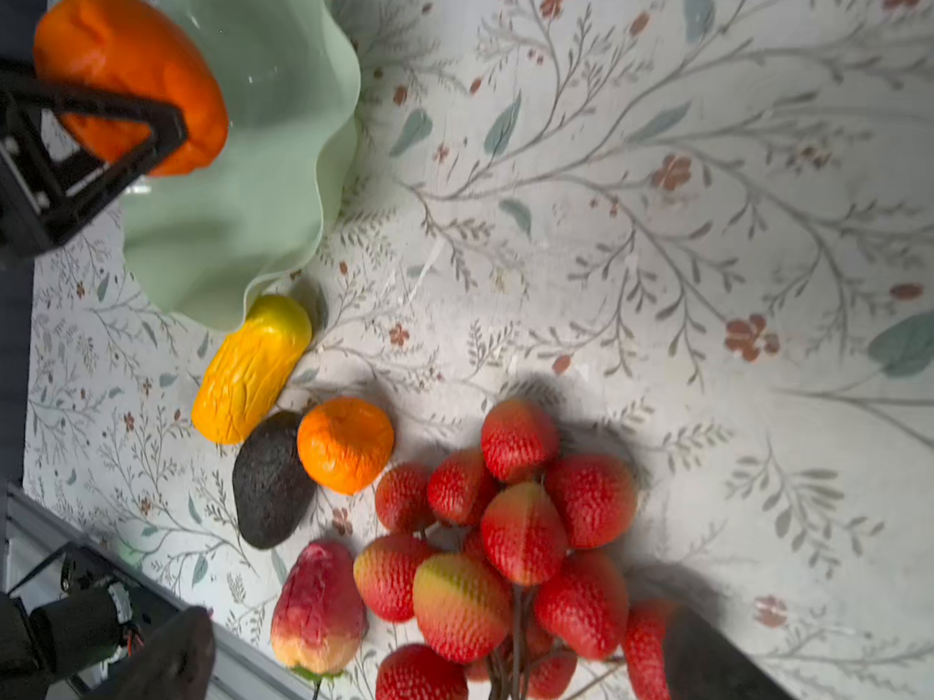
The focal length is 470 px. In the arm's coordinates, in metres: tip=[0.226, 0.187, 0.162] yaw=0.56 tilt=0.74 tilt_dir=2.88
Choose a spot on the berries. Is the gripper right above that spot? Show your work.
Berries: pixel (520, 530)
Where the gripper would land: (588, 508)
Offset right in the image ≈ -0.020 m
Offset up in the image ≈ -0.006 m
Image right, in the arm's axes = (cos(yaw), sin(yaw)) = (cos(0.56), sin(0.56)) = (0.847, 0.531)
Image up, in the arm's axes = (-sin(yaw), cos(yaw)) = (-0.531, 0.847)
Move = offset right · image right + offset up · image up = -0.020 · (0.847, 0.531) + (-0.006) · (-0.531, 0.847) = (-0.014, -0.016) m
Goal = tip + move = (0.226, 0.187) + (-0.014, -0.016) = (0.212, 0.171) m
Length of the move = √((-0.014)² + (-0.016)²) = 0.021 m
Lined up (within 0.02 m)? 0.021 ≥ 0.02, so no
